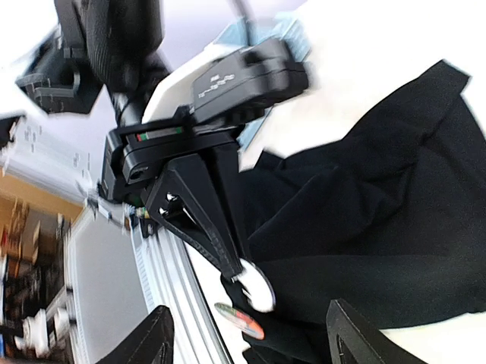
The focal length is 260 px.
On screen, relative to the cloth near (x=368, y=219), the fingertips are lower.
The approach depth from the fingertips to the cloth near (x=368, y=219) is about 0.167 m.
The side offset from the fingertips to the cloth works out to 0.142 m right.
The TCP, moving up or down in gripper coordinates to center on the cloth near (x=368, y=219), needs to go 0.066 m down.
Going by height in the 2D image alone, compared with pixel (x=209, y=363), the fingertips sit higher.
